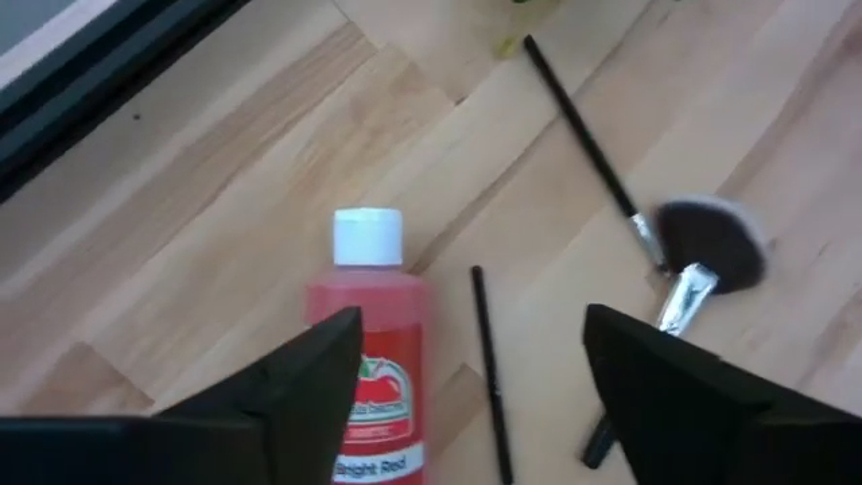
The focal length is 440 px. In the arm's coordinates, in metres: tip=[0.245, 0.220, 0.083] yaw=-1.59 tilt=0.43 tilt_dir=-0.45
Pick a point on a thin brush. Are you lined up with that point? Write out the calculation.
Thin brush: pixel (488, 364)
Going straight down, the gripper lands at: (418, 296)
Error right in the image ≈ 0.034 m
Error up in the image ≈ -0.033 m
Image right, in the arm's axes = (cos(yaw), sin(yaw)) = (cos(-1.59), sin(-1.59)) = (-0.019, -1.000)
Image up, in the arm's axes = (-sin(yaw), cos(yaw)) = (1.000, -0.019)
Move = error right × image right + error up × image up = 0.034 × (-0.019, -1.000) + (-0.033) × (1.000, -0.019) = (-0.034, -0.033) m
New position = tip + move = (0.245, 0.220) + (-0.034, -0.033) = (0.211, 0.187) m
Distance to move = √((-0.034)² + (-0.033)²) = 0.047 m
Lined up (within 0.02 m)? 0.047 ≥ 0.02, so no
